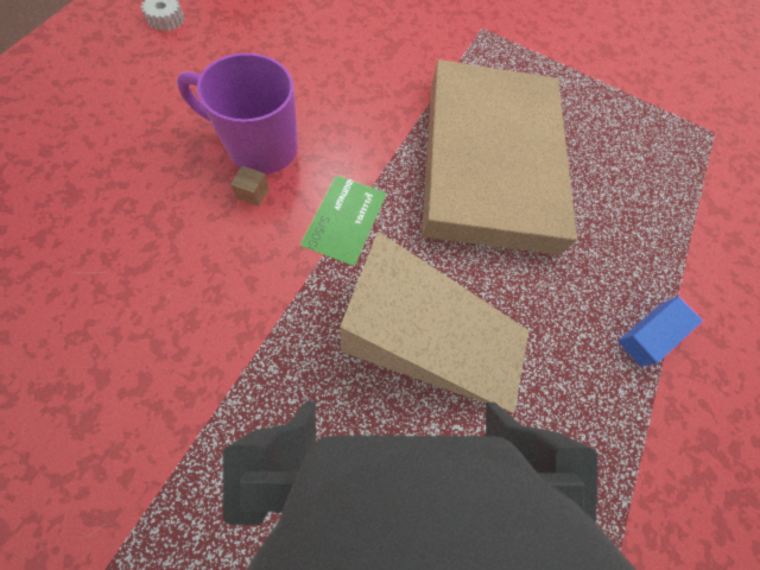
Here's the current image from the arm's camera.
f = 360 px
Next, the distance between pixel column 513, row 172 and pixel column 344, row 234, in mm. 171 mm
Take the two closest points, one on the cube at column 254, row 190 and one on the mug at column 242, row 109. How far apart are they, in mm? 8 mm
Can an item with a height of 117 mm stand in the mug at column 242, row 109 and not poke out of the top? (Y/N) N
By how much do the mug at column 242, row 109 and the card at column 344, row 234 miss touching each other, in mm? 46 mm
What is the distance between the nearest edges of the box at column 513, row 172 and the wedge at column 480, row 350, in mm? 55 mm
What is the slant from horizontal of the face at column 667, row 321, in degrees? 0 deg
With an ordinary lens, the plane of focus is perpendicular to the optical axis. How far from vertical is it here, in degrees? 68 deg
